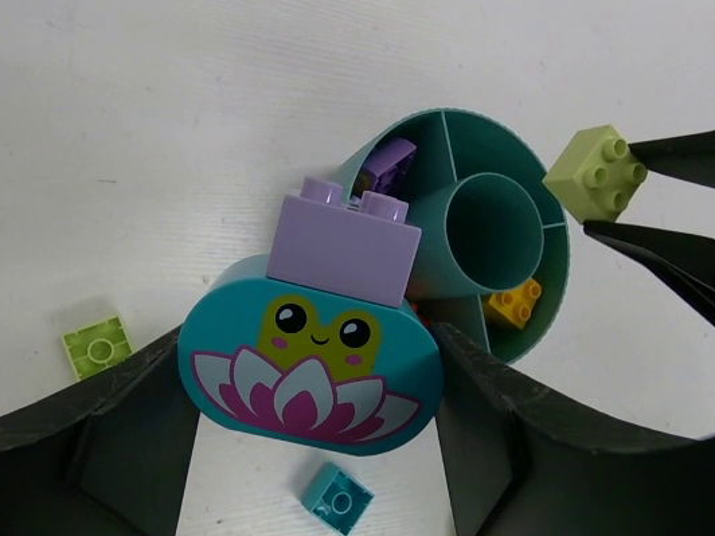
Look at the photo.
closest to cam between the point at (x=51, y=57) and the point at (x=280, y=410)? The point at (x=280, y=410).
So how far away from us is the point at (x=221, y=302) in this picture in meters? Roughly 0.115m.
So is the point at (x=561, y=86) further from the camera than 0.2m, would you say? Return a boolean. True
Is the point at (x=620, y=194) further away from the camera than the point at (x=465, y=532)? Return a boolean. True
